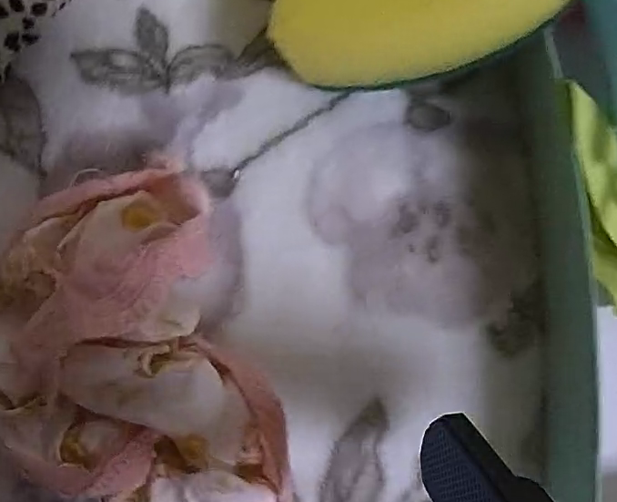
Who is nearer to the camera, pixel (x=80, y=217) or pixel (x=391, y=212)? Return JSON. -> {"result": "pixel (x=80, y=217)"}
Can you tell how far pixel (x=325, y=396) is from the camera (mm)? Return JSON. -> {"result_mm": 135}
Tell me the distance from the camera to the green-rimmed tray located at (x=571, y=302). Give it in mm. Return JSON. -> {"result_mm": 125}
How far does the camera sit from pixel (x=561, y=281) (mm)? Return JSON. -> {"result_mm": 133}
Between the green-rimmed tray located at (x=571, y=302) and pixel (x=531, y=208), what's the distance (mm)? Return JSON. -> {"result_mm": 34}
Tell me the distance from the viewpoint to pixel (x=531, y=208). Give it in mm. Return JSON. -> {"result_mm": 150}
